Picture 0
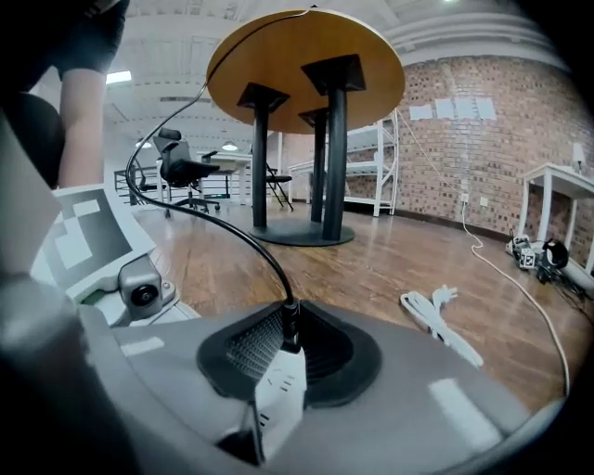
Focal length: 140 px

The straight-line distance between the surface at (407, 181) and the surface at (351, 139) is 3 ft.
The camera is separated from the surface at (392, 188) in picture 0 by 5 ft.
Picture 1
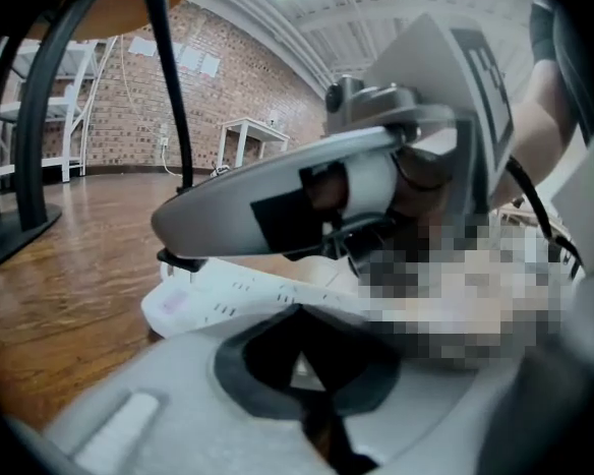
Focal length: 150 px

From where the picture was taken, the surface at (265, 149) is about 7 ft away.
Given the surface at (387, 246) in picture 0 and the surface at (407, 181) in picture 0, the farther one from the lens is the surface at (407, 181) in picture 0.
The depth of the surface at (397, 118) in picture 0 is 4 ft.
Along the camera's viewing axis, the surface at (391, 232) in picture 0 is 2 ft out.
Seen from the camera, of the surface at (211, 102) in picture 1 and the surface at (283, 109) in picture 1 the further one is the surface at (283, 109) in picture 1.
